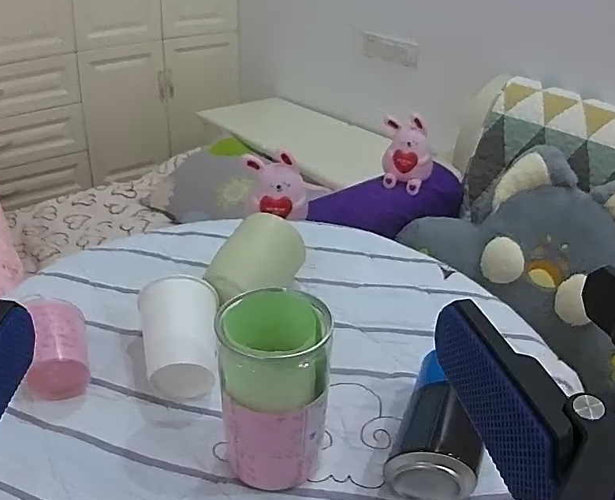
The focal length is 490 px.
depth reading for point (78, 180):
1.95 m
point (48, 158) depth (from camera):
1.82 m
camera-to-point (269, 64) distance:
2.01 m
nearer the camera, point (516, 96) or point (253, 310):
point (253, 310)
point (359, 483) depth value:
0.32 m
